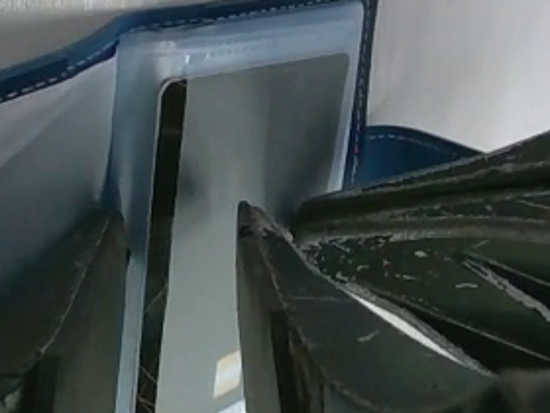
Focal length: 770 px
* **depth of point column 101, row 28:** 0.132 meters
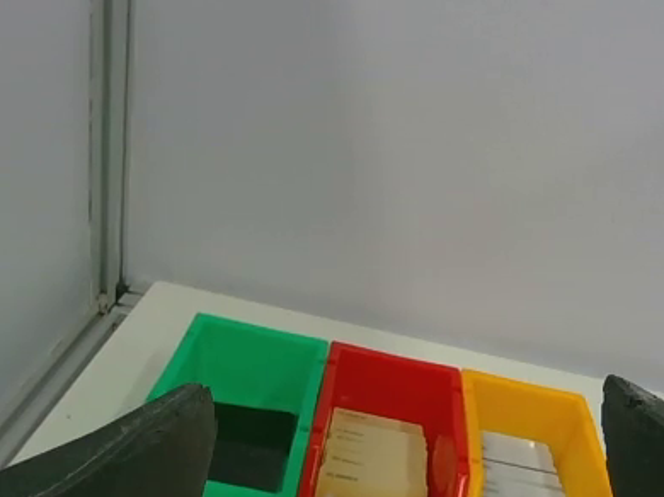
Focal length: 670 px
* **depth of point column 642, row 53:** 0.637 meters
